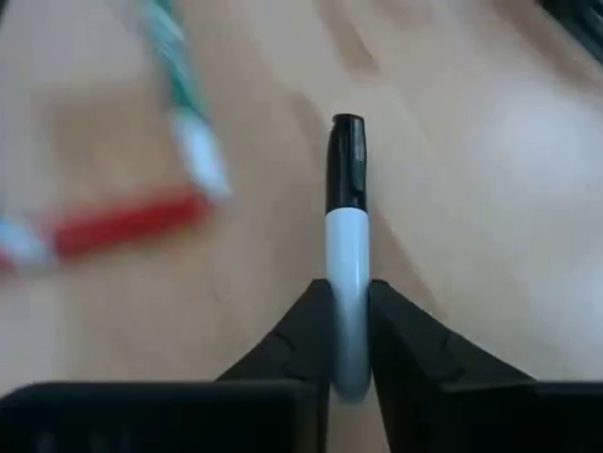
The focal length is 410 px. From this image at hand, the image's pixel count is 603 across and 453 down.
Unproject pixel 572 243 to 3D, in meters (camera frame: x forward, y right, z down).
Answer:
(0.138, 0.094, 0.006)

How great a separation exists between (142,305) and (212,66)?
10.4 cm

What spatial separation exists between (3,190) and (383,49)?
15.9 cm

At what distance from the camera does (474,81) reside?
175 mm

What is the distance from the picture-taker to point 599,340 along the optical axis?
121 mm

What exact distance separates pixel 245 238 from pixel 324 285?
1.64 inches

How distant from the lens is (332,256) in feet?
0.358

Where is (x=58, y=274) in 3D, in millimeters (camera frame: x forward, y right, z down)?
(125, -74, 15)

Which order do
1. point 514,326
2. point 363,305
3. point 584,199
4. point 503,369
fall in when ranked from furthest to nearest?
point 584,199 > point 514,326 > point 363,305 > point 503,369

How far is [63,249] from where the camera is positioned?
0.422 feet

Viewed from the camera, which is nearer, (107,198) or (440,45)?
(107,198)

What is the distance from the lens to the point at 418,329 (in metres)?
0.076

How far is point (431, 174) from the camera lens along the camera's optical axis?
5.88 inches

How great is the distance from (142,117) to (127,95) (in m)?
0.014

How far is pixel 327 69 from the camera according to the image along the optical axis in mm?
174

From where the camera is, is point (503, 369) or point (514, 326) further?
point (514, 326)

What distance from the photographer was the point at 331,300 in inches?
3.67
